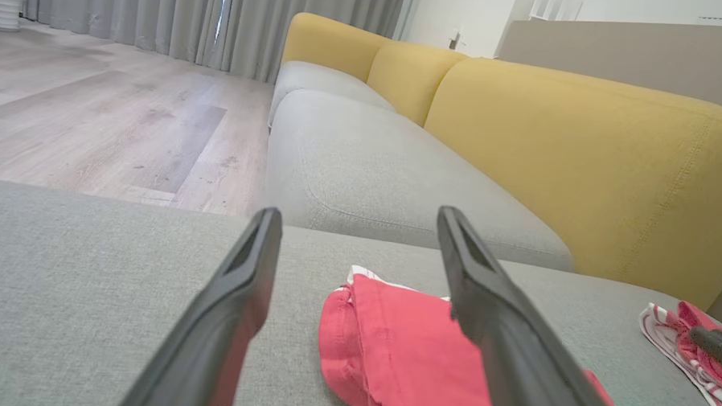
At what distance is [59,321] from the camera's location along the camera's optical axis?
0.222 m

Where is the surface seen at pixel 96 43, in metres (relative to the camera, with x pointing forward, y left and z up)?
(2.822, 1.988, 1.195)

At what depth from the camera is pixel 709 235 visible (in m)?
0.713

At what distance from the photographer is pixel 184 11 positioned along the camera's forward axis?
3.126 metres

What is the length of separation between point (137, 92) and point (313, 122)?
4.886 ft

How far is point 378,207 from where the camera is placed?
2.091ft

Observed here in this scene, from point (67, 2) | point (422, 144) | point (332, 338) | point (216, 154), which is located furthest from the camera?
point (67, 2)

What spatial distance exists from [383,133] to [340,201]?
504 mm

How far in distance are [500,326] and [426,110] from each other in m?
1.738

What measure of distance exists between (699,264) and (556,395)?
92.1 centimetres

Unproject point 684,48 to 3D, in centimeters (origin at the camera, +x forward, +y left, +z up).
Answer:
(98.0, -83.7, 39.9)

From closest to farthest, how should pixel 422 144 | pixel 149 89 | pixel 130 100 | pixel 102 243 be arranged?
pixel 102 243, pixel 422 144, pixel 130 100, pixel 149 89

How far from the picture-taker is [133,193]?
43.28 inches

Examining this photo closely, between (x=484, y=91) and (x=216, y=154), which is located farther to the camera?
(x=216, y=154)

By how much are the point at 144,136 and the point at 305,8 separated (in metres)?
2.317

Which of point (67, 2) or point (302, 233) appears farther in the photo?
point (67, 2)

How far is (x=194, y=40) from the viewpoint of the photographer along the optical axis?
323.4 cm

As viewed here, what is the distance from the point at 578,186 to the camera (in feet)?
2.767

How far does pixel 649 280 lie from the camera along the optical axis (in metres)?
0.730

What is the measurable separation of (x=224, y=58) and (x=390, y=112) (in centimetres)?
237.9

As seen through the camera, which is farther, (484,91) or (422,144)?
(484,91)

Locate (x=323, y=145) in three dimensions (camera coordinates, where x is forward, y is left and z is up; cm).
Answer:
(83.6, 8.0, 12.3)

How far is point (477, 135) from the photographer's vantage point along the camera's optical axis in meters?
1.278
